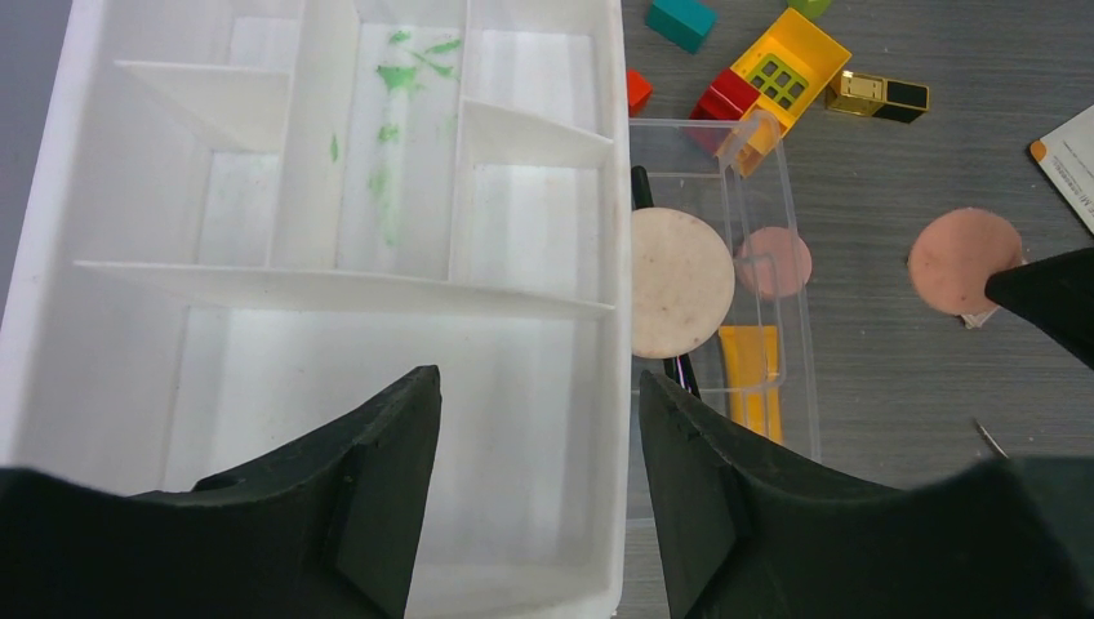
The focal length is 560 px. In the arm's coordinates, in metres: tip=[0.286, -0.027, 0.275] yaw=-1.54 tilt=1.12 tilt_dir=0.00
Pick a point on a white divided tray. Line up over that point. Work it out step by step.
White divided tray: pixel (328, 212)
Spot straight below the gripper: (530, 399)
Gap right in the picture ≈ -0.074 m
Gap up in the picture ≈ 0.064 m
Picture right, in the arm's axes = (cos(yaw), sin(yaw)) = (cos(-1.54), sin(-1.54)) = (0.031, -1.000)
Picture up, in the arm's axes = (-sin(yaw), cos(yaw)) = (1.000, 0.031)
Move = gap right · picture right + gap up · picture up = -0.074 · (0.031, -1.000) + 0.064 · (1.000, 0.031) = (0.062, 0.076) m
New position = tip + move = (0.286, -0.027) + (0.062, 0.076) = (0.348, 0.049) m
Length of the move = √(0.062² + 0.076²) = 0.098 m
Lined up before the move (within 0.02 m)? 0.098 ≥ 0.02, so no
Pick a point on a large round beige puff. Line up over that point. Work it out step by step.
Large round beige puff: pixel (681, 252)
Spot straight below the gripper: (530, 399)
Gap right in the picture ≈ 0.090 m
Gap up in the picture ≈ 0.094 m
Picture right, in the arm's axes = (cos(yaw), sin(yaw)) = (cos(-1.54), sin(-1.54)) = (0.031, -1.000)
Picture up, in the arm's axes = (-sin(yaw), cos(yaw)) = (1.000, 0.031)
Move = gap right · picture right + gap up · picture up = 0.090 · (0.031, -1.000) + 0.094 · (1.000, 0.031) = (0.097, -0.087) m
New position = tip + move = (0.286, -0.027) + (0.097, -0.087) = (0.383, -0.114) m
Length of the move = √(0.097² + (-0.087)²) = 0.130 m
Lined up before the move (within 0.02 m)? 0.130 ≥ 0.02, so no
